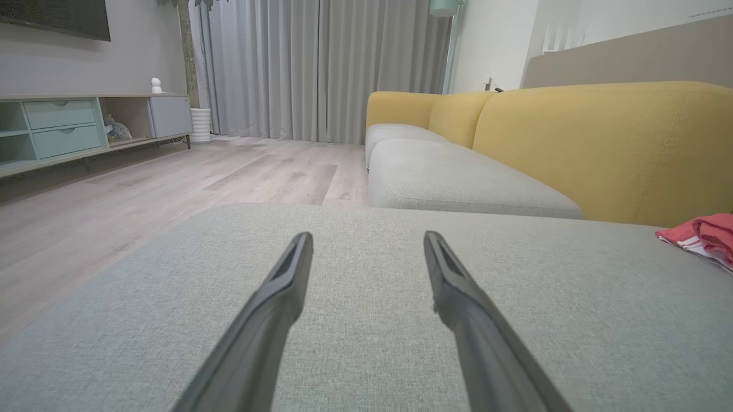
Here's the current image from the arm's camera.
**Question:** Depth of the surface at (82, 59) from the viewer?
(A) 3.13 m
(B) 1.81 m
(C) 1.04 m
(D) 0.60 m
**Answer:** B

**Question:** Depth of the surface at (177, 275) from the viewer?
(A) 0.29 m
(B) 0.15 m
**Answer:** A

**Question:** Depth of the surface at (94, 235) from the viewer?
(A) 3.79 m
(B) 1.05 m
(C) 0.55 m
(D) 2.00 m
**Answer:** B

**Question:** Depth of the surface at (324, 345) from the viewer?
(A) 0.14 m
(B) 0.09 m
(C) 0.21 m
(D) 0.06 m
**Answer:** C

